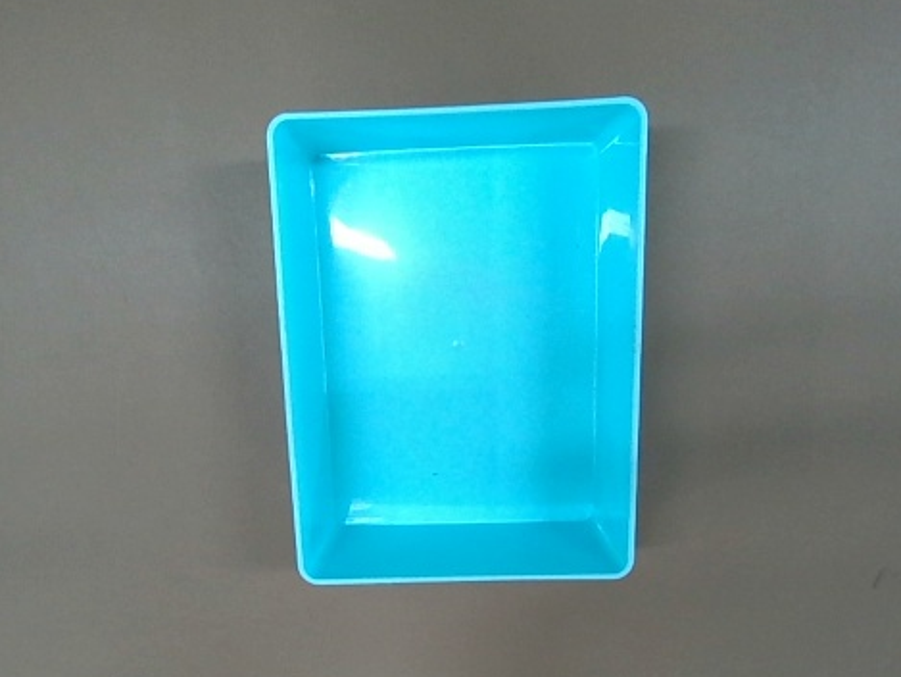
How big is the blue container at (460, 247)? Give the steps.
Actual size: about 32.2 cm
Opposite edges: (457, 109), (465, 580)
Size in the image = sqrt((465 - 457)^2 + (580 - 109)^2) = 471 px
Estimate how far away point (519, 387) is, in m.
0.61
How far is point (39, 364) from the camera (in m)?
0.62
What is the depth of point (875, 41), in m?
0.54
